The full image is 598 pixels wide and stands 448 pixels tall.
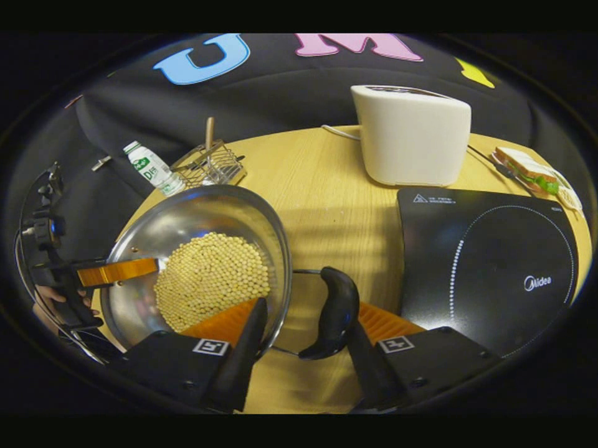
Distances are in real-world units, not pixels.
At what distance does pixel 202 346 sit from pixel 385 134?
9.63 inches

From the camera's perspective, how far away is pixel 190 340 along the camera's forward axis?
0.060 m

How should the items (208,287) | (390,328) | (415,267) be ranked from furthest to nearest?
1. (208,287)
2. (415,267)
3. (390,328)

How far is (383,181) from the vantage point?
22.9 cm

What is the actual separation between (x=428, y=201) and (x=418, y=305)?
0.112 meters

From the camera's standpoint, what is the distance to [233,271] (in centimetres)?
18.7

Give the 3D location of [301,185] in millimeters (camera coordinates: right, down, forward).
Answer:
(3, -66, 283)

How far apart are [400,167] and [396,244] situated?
0.342 feet

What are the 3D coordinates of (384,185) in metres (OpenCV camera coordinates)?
(0.119, -0.063, 0.240)

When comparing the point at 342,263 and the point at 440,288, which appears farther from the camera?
the point at 342,263

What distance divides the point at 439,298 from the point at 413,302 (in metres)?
0.023

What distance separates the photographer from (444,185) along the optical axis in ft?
0.605

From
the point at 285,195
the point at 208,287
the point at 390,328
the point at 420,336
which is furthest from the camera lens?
the point at 285,195

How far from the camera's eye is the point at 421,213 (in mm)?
145

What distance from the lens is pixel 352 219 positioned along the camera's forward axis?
216 millimetres

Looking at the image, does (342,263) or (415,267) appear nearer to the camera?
(415,267)

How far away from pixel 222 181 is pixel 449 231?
34.5 cm

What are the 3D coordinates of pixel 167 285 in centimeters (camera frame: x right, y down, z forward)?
(-17.4, 8.7, 18.8)

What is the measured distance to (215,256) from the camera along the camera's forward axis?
20.2 centimetres

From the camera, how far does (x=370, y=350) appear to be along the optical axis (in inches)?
2.41

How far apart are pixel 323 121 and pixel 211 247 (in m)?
0.562

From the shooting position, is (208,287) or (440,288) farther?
(208,287)

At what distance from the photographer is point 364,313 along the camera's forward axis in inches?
4.12
